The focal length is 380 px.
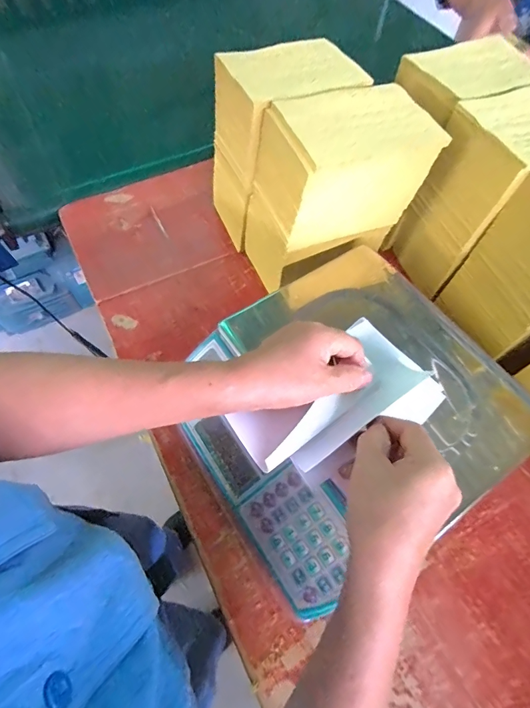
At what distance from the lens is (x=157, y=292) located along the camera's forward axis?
579 mm

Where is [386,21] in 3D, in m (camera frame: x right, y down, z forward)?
(0.502, -1.371, 1.579)

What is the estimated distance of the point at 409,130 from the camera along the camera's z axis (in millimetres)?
419

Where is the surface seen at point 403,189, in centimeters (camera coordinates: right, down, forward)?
(16.4, -19.4, 45.2)

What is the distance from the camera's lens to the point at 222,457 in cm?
41.8

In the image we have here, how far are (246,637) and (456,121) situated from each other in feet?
1.96

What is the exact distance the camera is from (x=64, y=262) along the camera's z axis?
1.16 metres

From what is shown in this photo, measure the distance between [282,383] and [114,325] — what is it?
342 millimetres

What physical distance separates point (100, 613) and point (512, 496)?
44.6 cm

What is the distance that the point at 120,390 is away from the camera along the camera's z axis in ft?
0.96

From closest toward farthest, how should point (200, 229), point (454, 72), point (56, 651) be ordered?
point (56, 651) → point (454, 72) → point (200, 229)

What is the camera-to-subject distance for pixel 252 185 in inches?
20.07

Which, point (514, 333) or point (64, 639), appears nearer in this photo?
point (64, 639)

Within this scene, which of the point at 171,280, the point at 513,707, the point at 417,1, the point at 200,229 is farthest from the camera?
the point at 417,1

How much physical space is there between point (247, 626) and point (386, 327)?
34.7 centimetres

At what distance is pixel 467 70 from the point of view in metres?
0.47

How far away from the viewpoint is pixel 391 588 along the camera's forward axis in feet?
0.80

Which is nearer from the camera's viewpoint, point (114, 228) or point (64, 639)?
point (64, 639)

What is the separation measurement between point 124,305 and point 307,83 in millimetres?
375

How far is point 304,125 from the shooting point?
0.42 meters

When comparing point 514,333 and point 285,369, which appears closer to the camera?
point 285,369

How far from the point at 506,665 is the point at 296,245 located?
0.49 m

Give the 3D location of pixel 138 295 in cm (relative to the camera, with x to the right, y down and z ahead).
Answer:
(-19.0, -8.9, 57.6)
